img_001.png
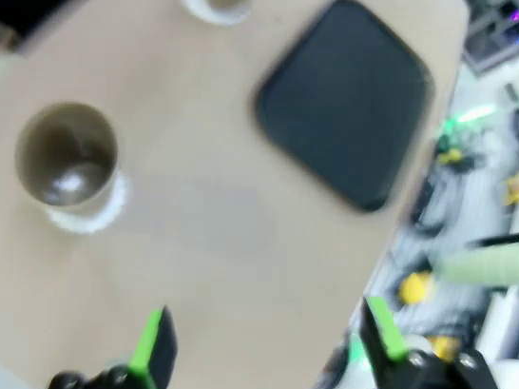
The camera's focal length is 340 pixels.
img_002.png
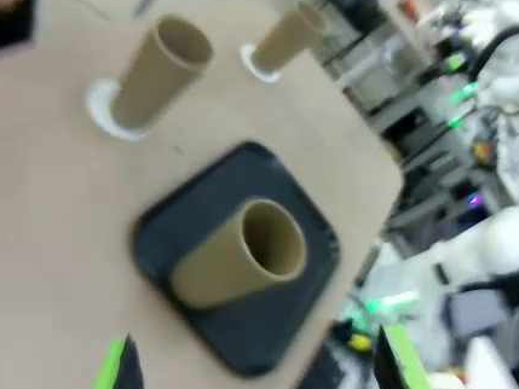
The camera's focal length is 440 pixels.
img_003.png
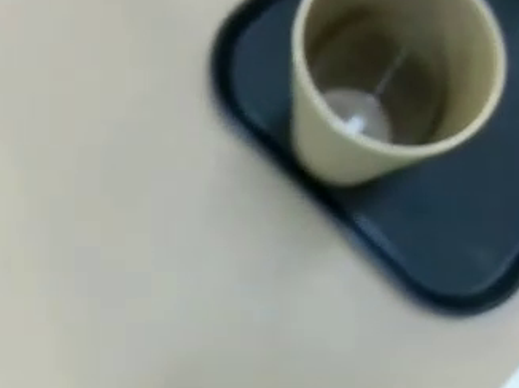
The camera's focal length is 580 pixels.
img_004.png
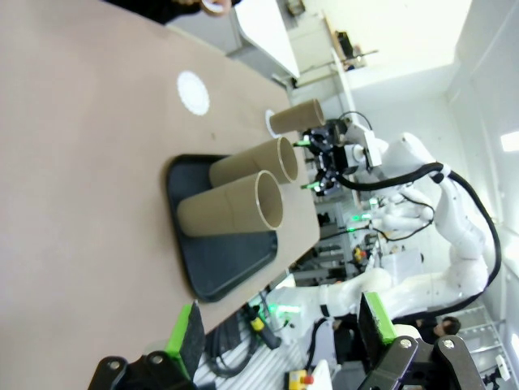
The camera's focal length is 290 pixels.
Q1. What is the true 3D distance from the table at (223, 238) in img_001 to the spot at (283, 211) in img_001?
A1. It comes to 89 millimetres.

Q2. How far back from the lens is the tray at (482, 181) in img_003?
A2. Around 375 millimetres.

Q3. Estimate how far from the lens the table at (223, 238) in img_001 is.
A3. 421 millimetres or so.

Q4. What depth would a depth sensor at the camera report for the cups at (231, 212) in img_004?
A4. Close to 406 millimetres.

